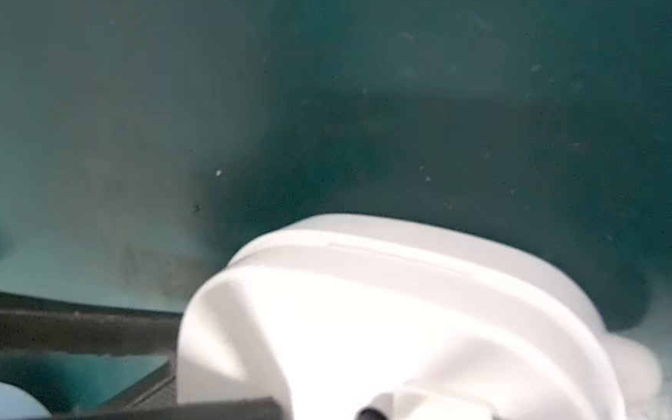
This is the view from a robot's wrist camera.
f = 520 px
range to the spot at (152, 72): 15.2 centimetres
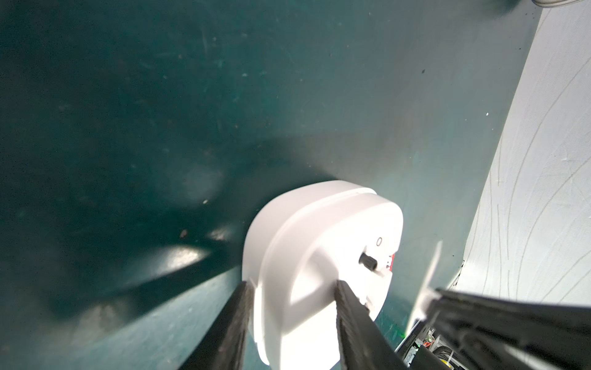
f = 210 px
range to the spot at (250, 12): 7.5 centimetres
